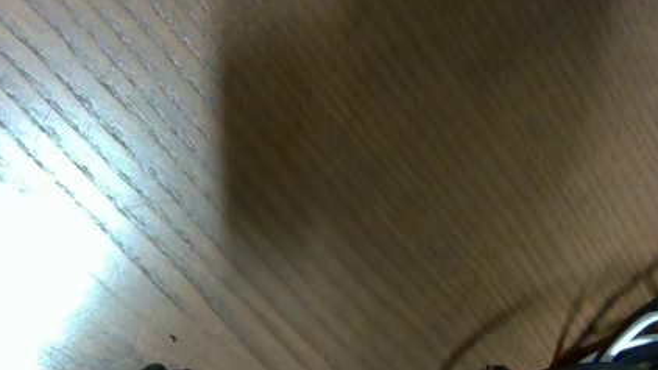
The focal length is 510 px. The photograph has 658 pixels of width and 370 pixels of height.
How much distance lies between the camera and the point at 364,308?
0.174 m

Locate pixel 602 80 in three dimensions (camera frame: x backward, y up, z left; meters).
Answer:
(-0.170, 0.035, -0.091)

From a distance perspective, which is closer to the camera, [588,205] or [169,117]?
[169,117]

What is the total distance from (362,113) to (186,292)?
78mm

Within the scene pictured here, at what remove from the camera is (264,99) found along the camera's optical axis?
0.485 feet

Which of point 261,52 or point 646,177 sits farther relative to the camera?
point 646,177

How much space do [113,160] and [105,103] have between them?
16 millimetres

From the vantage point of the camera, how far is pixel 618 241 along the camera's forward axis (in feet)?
0.623

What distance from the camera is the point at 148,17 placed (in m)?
0.136

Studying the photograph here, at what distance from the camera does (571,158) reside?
175 millimetres

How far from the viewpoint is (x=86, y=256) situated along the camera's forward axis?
148mm

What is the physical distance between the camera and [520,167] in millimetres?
172

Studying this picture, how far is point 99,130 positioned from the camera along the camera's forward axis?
0.461ft

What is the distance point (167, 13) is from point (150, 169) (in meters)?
0.043

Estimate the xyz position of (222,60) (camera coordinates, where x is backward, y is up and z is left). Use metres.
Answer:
(-0.143, 0.034, 0.030)

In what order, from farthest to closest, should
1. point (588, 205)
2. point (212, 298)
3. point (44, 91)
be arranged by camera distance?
point (588, 205) → point (212, 298) → point (44, 91)

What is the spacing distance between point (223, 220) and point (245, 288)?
2.4 cm

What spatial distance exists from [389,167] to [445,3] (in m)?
0.051

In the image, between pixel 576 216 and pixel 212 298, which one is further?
pixel 576 216

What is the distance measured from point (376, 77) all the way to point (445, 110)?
0.082 feet

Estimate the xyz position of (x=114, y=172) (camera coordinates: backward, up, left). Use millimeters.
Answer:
(-144, 3, 61)

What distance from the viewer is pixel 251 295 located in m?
0.163

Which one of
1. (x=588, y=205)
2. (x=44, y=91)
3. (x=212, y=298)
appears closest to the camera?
(x=44, y=91)
